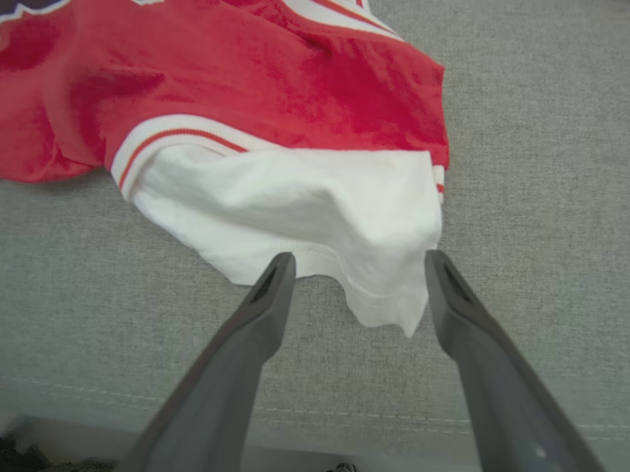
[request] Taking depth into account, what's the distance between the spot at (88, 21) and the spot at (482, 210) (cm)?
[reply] 17.7
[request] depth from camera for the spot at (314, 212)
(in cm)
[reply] 11.2
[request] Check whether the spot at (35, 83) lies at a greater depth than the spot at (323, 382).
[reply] yes
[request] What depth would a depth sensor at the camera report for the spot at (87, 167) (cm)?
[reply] 15.7
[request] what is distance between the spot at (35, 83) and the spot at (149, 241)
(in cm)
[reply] 9.6
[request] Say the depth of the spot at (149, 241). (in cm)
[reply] 15.9
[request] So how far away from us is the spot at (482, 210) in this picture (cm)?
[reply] 14.2
